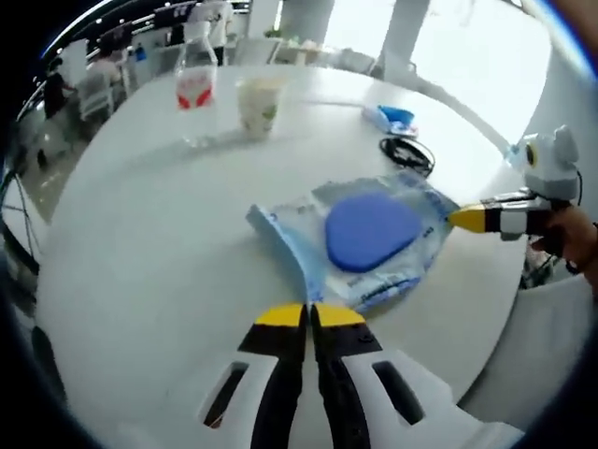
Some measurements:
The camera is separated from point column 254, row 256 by 15.5 centimeters.
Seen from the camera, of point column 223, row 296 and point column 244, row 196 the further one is point column 244, row 196.
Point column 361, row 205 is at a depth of 18.3 centimeters.
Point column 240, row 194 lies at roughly 19.5 centimeters from the camera.
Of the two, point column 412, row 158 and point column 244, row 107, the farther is point column 412, row 158.
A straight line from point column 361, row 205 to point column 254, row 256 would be 10.7 centimeters long.
